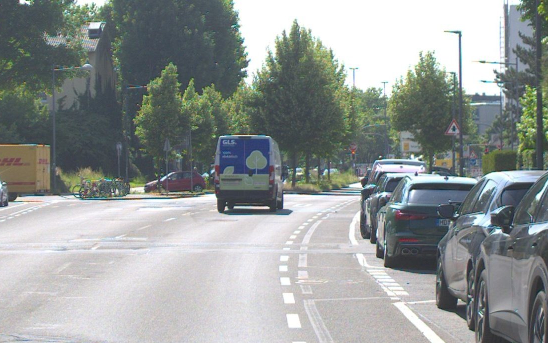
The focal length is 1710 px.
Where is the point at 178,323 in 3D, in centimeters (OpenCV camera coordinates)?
(-94, 149, 1688)

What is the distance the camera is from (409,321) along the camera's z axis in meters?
17.5

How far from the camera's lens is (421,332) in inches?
639

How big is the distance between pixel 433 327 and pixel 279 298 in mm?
3771

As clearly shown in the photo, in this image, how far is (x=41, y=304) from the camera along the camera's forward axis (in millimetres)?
19059

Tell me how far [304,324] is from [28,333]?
9.03 feet

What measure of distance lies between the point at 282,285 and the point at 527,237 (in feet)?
30.6

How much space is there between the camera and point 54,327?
16553 millimetres

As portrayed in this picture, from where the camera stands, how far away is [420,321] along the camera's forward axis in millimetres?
17353

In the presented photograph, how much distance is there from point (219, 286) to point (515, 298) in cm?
876

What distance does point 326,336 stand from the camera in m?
15.7

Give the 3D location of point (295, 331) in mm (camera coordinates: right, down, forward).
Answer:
(203, 1498, 16118)

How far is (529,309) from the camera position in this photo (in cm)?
1259

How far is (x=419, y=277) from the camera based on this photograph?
2406 centimetres

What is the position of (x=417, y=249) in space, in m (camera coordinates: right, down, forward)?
(2.16, 1.17, 25.82)

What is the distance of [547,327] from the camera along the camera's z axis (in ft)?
38.6
